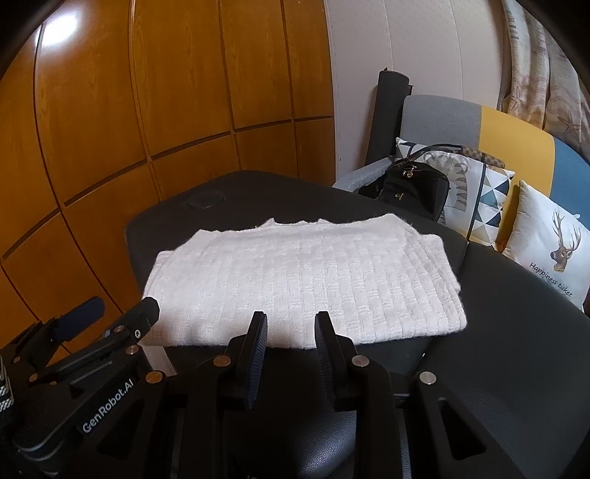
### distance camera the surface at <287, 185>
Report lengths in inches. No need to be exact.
26 inches

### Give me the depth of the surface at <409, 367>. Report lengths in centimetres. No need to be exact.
21 centimetres

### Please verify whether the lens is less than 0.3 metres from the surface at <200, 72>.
No

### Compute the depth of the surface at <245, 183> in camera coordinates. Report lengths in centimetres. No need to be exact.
72 centimetres

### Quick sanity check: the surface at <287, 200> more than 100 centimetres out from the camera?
No

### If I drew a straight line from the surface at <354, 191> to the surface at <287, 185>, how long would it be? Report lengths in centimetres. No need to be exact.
23 centimetres

